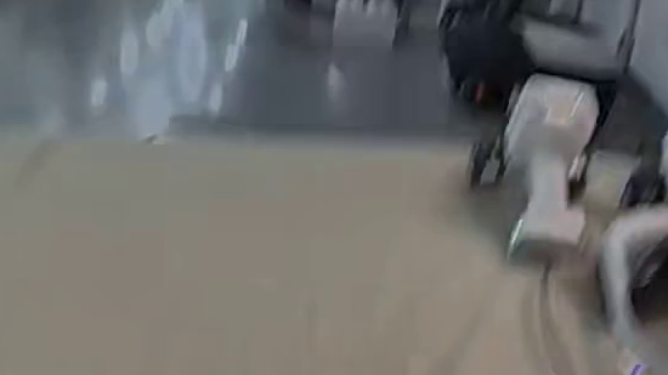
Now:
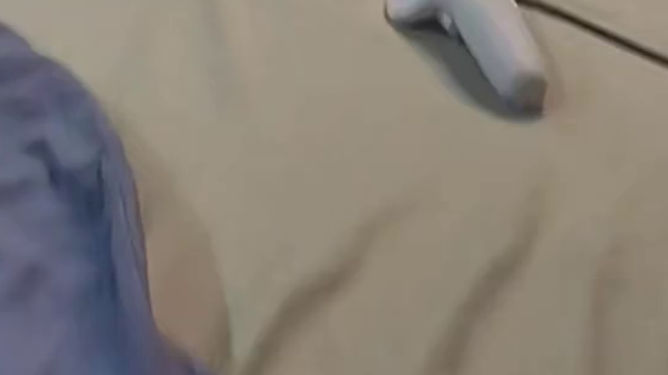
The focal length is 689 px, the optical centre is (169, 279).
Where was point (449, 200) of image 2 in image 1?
out of view
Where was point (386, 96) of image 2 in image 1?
out of view
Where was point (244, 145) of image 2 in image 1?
out of view
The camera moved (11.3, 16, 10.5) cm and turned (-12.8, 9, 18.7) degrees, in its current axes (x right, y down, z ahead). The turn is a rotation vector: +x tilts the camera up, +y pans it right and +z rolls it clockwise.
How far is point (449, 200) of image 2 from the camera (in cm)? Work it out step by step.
In image 1: out of view, so can't triangulate
Depth ≈ 26.5 cm
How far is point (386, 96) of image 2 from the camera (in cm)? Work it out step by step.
In image 1: out of view, so can't triangulate
Depth ≈ 31.4 cm
